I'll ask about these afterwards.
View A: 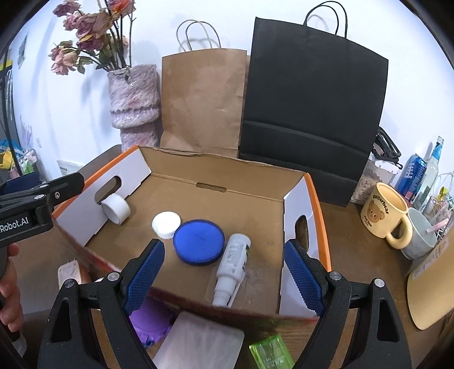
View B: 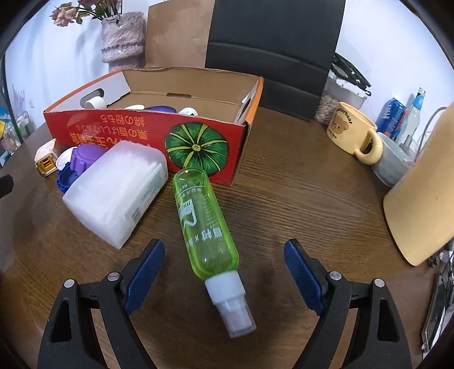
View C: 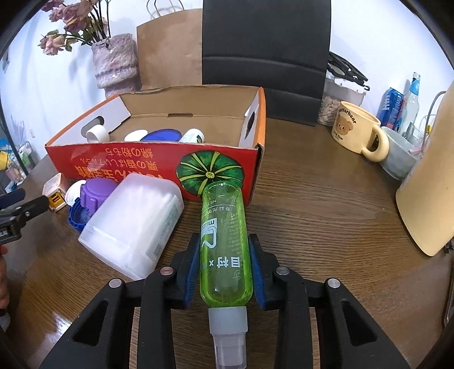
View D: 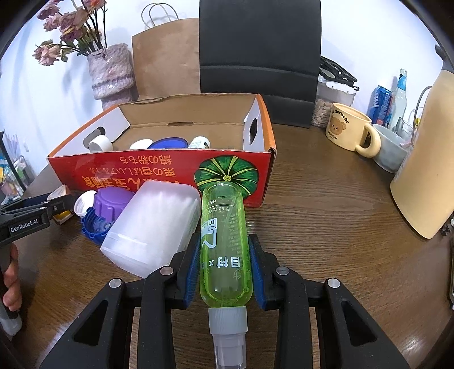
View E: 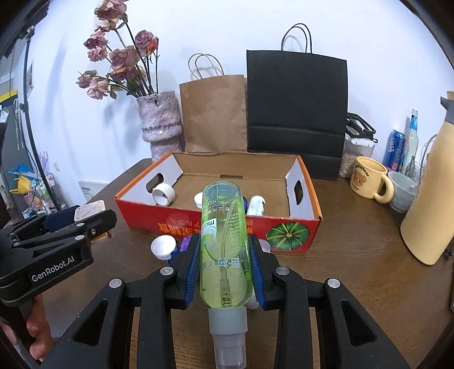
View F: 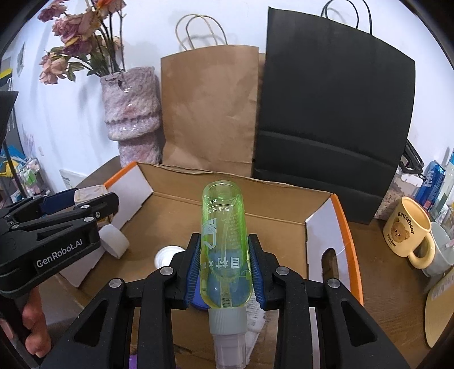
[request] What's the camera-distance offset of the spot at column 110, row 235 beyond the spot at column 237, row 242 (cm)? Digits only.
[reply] 8.1
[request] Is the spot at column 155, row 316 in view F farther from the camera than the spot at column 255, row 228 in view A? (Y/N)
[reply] N
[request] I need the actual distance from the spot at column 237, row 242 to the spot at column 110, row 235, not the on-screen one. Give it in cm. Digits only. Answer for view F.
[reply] 17.1
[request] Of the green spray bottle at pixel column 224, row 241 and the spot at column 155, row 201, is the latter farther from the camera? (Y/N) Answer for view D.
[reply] Y
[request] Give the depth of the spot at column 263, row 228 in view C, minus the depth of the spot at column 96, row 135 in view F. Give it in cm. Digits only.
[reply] -32.3
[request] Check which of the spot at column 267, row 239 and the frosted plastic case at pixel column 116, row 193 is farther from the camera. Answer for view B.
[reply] spot at column 267, row 239
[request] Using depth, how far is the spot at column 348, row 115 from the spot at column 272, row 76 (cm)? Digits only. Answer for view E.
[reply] 24.1
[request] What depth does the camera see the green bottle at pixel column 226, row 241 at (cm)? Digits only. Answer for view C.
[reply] 9.7
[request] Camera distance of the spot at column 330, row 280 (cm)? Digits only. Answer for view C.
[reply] 6.4
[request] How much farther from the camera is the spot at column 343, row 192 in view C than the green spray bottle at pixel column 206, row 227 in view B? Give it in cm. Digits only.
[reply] 8.0
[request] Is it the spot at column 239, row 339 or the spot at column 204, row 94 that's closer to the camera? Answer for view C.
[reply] spot at column 239, row 339
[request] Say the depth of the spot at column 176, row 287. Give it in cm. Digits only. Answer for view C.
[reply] 7.0
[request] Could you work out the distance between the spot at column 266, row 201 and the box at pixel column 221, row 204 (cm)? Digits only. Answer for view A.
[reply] 8.1
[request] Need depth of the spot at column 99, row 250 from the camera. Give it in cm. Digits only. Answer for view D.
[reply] 14.1
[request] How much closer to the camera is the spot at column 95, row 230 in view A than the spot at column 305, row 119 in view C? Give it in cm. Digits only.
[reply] 10.5
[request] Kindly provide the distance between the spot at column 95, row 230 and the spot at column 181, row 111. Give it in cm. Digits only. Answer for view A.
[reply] 29.2
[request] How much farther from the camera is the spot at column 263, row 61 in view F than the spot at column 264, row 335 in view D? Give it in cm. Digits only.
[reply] 13.5
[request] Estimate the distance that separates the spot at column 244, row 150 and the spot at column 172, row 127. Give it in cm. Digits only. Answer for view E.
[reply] 22.4
